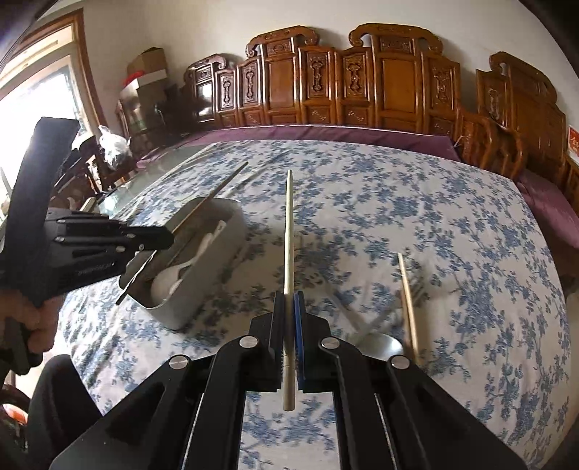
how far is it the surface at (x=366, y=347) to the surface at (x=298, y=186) 33.2 cm
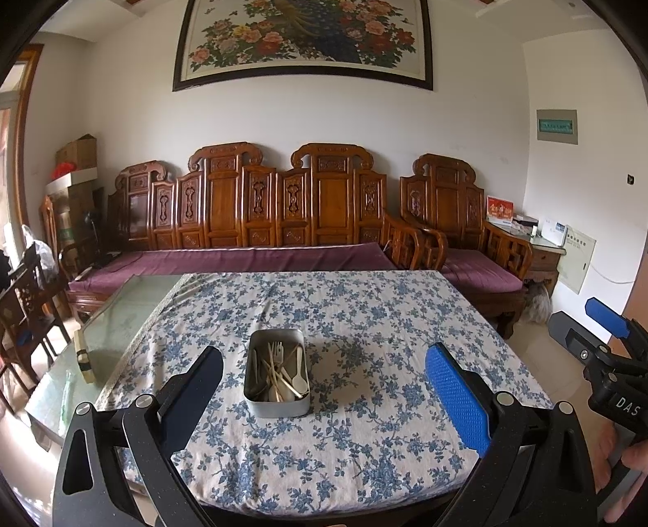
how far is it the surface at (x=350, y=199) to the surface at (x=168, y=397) 156.8 cm
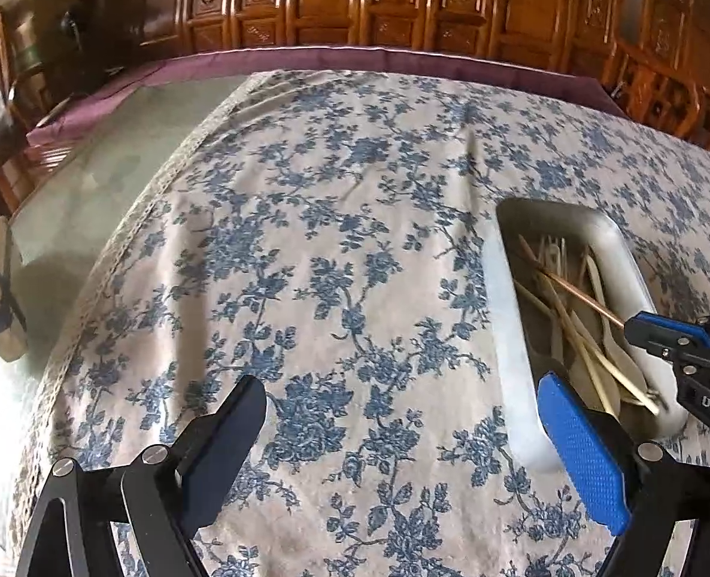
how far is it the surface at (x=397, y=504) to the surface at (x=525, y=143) 45.6 cm
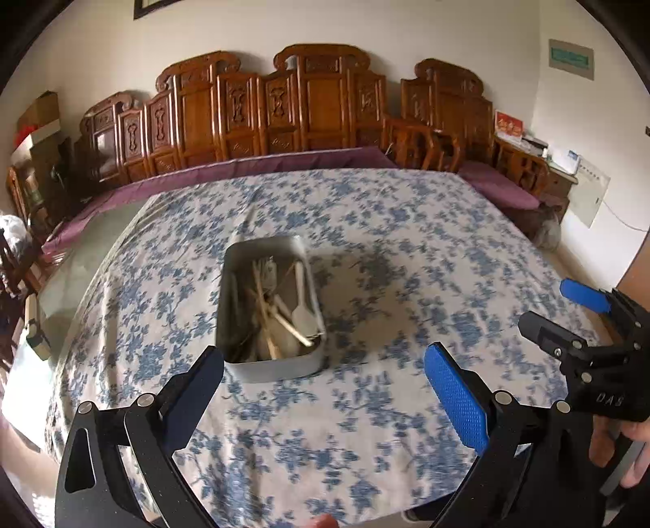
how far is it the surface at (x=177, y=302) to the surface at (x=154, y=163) 129.1 cm
